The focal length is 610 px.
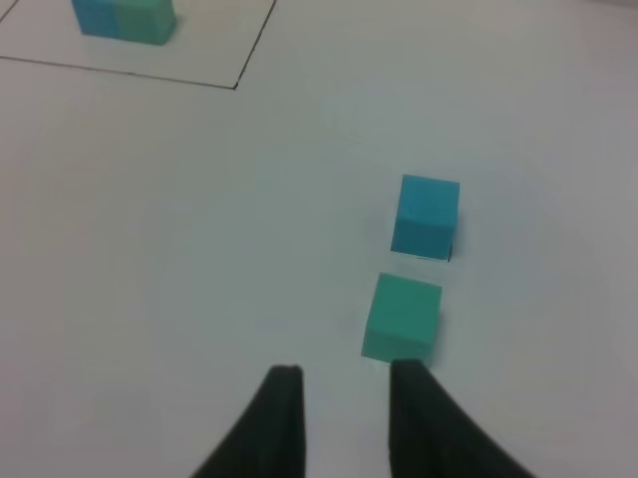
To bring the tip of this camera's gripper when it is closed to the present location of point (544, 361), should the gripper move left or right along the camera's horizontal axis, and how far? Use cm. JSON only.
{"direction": "right", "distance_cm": 13.1}

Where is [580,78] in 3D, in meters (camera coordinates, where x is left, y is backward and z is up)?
(-0.230, -0.544, 0.144)

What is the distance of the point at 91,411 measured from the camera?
13.17 inches

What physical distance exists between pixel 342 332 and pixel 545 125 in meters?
0.261

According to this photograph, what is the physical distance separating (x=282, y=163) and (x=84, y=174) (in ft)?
0.474

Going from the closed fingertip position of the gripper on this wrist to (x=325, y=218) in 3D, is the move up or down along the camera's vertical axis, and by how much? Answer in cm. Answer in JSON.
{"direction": "up", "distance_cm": 4.5}

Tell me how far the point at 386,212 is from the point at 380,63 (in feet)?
0.577

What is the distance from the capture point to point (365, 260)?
40.9 cm

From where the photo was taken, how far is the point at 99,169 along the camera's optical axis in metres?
0.449

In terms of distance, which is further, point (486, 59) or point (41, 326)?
point (486, 59)

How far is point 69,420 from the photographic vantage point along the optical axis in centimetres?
33.2

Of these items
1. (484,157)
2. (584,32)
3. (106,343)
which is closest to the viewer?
(106,343)

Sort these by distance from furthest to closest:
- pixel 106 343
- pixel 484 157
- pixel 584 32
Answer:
pixel 584 32 → pixel 484 157 → pixel 106 343

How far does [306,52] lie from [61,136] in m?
0.222

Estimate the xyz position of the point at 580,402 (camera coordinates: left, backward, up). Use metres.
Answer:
(-0.041, -0.096, -0.026)

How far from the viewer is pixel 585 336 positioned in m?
0.380

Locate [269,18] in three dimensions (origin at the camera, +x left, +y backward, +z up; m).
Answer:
(0.049, -0.580, 0.210)

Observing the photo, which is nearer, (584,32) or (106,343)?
(106,343)

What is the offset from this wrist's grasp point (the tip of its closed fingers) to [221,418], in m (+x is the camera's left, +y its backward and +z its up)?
(0.057, -0.217, -0.069)

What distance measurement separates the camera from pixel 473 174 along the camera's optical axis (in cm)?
46.4

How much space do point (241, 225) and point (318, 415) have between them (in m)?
0.146

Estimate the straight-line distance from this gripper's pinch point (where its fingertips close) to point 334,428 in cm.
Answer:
22.8

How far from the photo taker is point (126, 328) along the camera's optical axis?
0.369 metres

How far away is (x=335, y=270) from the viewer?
15.87 inches

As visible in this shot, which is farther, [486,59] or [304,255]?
[486,59]

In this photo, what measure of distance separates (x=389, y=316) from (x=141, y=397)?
25.6 centimetres

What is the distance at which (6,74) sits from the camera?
0.512m
